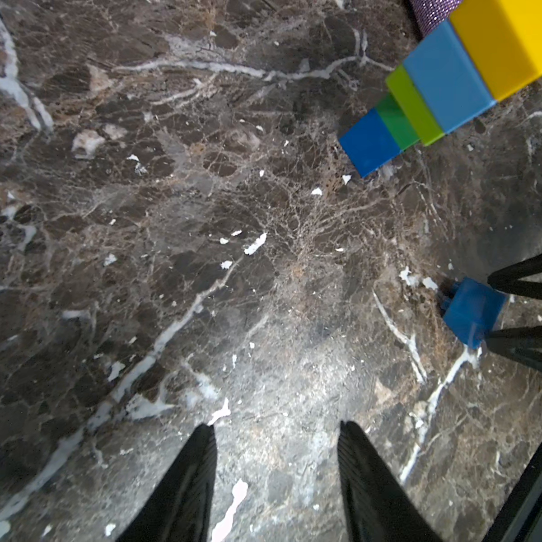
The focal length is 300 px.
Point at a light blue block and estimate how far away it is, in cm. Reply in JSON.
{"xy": [441, 68], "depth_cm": 10.8}
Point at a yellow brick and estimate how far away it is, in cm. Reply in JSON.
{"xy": [519, 36], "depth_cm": 8.9}
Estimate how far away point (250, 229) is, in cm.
18.6
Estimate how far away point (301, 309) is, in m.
0.19
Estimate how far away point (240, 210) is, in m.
0.19
